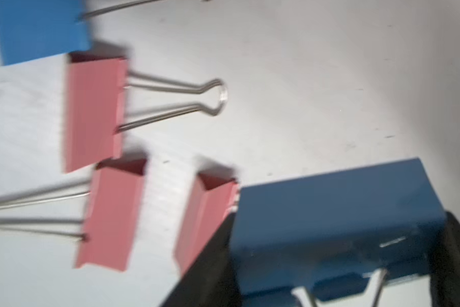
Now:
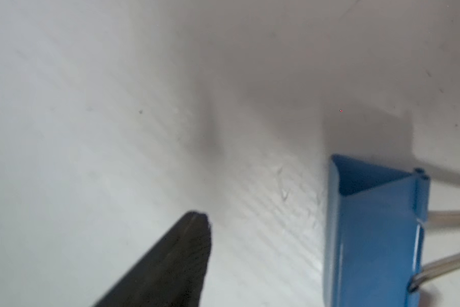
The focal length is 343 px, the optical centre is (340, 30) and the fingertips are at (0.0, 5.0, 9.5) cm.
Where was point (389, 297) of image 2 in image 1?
[56, 24]
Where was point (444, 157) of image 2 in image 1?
out of view
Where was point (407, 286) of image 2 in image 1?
[78, 17]
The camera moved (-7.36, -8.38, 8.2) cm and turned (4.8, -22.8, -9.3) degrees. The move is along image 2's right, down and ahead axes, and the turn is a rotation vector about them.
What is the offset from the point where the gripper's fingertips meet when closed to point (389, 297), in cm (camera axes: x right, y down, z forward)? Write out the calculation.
Match in image 1: (56, 24)
Lens distortion: small
Without the rotation = (56, 24) rotated by (-4.8, 22.8, 9.3) degrees = (238, 24)
Parallax in y = 24 − 297 = -273 px
Pixels from centre = 24 − 30 = -6 px
Depth = (focal length × move down − pixels from centre × move ahead) ÷ parallax = (343 × (-8.38) − (-6) × 8.2) ÷ (-273) = (-2874.34 − (-49.2)) ÷ (-273) = -2825.14 ÷ (-273) = 10.3 cm
Right of the camera ≈ 1.5 cm
Down from the camera ≈ 7.5 cm
Offset = (right, down, depth) − fingertips = (1.5, 7.5, 10.3) − (0.0, 5.0, 9.5) = (1.5, 2.5, 0.8) cm
Between the fingers? no
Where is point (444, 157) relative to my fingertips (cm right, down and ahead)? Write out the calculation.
Match in image 1: out of view, so can't triangulate
Depth by eye ≈ 12.7 cm
Right of the camera ≈ 3.9 cm
Down from the camera ≈ 4.4 cm
Offset = (right, down, depth) − fingertips = (3.9, 4.4, 12.7) − (0.0, 5.0, 9.5) = (3.9, -0.6, 3.2) cm
Between the fingers? no
